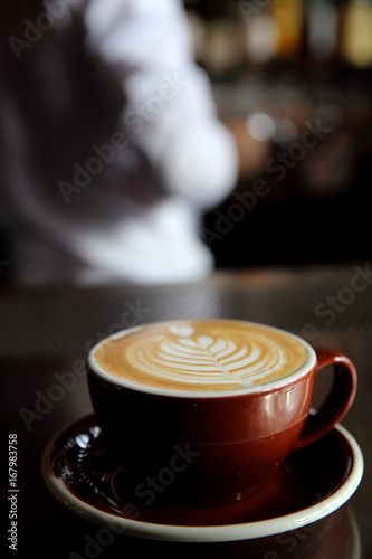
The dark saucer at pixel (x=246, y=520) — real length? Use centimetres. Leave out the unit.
14.6
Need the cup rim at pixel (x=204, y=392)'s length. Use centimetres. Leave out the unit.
10.5
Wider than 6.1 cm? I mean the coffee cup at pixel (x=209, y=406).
yes
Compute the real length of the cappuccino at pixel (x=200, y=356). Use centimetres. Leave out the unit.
10.7
